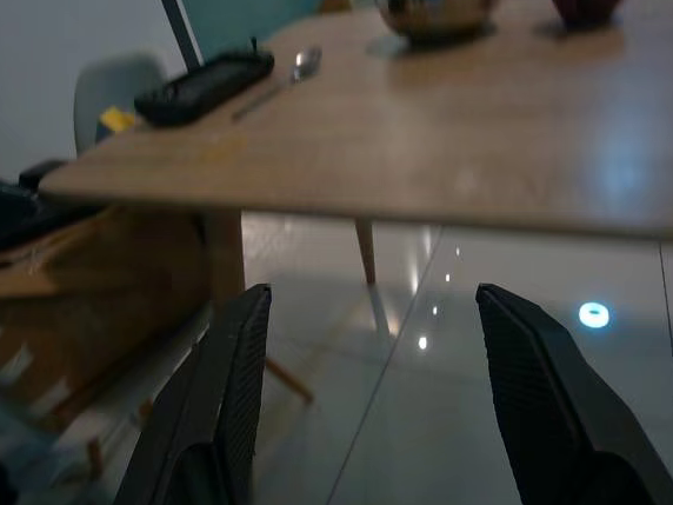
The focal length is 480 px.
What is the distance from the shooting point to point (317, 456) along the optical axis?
91.8cm

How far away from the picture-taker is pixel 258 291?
153mm

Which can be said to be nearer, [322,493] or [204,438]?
[204,438]

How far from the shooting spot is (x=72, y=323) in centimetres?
55.3

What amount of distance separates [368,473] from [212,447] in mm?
890

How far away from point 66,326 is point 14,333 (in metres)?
0.054

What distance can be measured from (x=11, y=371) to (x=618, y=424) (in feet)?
1.981

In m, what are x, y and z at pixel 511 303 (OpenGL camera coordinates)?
(0.042, -0.012, -0.116)

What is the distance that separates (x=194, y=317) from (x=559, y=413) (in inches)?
27.52

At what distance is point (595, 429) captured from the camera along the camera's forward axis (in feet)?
0.227

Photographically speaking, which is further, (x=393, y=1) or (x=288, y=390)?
(x=288, y=390)

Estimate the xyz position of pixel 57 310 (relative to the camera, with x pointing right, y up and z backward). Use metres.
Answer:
(-0.320, -0.066, -0.536)

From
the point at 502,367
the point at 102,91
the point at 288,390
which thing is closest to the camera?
the point at 502,367

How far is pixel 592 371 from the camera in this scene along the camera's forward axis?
8.0 cm

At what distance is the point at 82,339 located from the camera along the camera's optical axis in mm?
569

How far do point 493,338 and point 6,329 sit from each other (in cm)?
54.6

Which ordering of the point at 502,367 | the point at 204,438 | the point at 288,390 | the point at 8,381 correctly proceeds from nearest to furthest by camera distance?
1. the point at 204,438
2. the point at 502,367
3. the point at 8,381
4. the point at 288,390

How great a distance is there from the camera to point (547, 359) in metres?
0.081

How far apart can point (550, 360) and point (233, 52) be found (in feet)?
2.232

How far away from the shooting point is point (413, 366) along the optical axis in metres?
1.031

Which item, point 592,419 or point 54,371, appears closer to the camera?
point 592,419

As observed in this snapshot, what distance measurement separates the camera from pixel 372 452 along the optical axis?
90.1cm

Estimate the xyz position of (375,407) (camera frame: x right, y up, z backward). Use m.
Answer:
(0.077, -0.311, -0.973)
